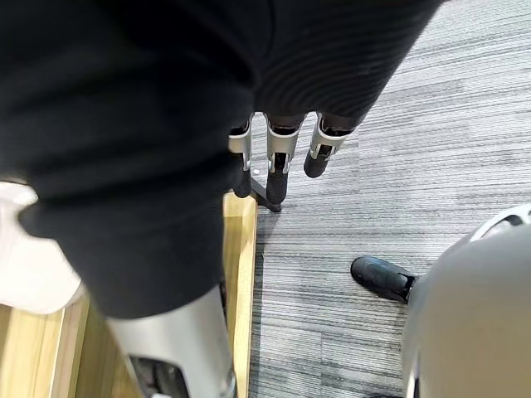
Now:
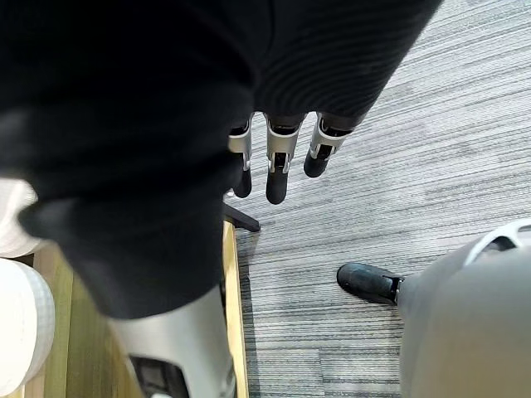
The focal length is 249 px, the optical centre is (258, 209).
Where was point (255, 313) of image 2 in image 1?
[264, 290]
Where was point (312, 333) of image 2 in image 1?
[317, 317]
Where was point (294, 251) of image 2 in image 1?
[312, 237]
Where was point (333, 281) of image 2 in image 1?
[347, 271]
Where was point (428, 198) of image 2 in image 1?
[459, 203]
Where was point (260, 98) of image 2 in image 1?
on the gripper
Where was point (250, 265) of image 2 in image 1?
[267, 244]
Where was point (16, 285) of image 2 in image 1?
hidden
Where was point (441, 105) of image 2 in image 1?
[491, 108]
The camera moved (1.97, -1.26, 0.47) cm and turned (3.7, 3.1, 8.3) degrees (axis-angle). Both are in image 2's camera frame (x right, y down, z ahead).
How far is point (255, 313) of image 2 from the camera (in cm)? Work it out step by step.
In image 1: (264, 290)
Lens distortion: small
Without the rotation = (264, 290) rotated by (-3.7, -3.1, -8.3) degrees = (264, 307)
Disparity in x = 264 - 255 = 9 px, too small to triangulate
Estimated depth: about 56.7 cm
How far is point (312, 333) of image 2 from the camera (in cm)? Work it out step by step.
In image 1: (317, 317)
Lens distortion: small
Without the rotation = (317, 317) rotated by (-3.7, -3.1, -8.3) degrees = (321, 326)
Disparity in x = 321 - 312 = 9 px, too small to triangulate
Estimated depth: about 51.8 cm
